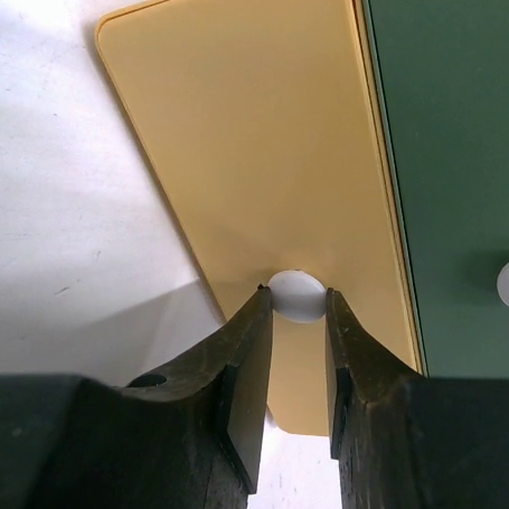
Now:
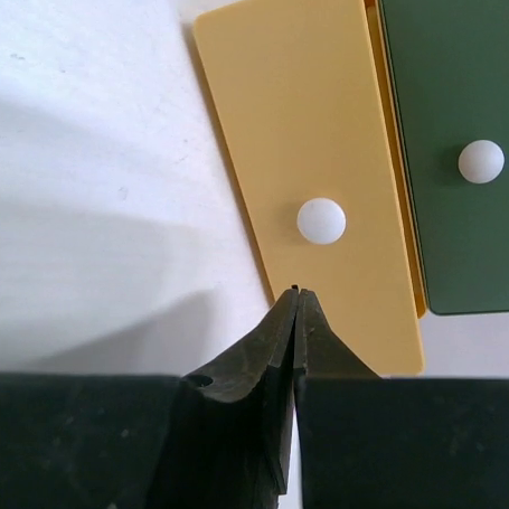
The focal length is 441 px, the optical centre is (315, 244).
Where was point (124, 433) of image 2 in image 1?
on the gripper
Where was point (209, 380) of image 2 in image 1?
on the gripper
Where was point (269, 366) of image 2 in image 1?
on the gripper
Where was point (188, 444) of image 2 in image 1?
on the gripper
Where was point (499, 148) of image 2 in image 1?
out of view
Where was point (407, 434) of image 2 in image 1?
on the gripper
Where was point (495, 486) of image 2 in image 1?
on the gripper
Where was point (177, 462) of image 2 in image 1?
on the gripper
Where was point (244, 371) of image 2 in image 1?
on the gripper
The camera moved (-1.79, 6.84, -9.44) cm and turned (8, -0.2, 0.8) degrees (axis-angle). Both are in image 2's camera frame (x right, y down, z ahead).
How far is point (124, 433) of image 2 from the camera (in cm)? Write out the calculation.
In image 1: it moves with the camera, so can't triangulate
Depth by eye ≈ 3.1 cm
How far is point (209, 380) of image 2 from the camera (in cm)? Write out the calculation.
In image 1: it moves with the camera, so can't triangulate
Depth by eye ≈ 7.4 cm
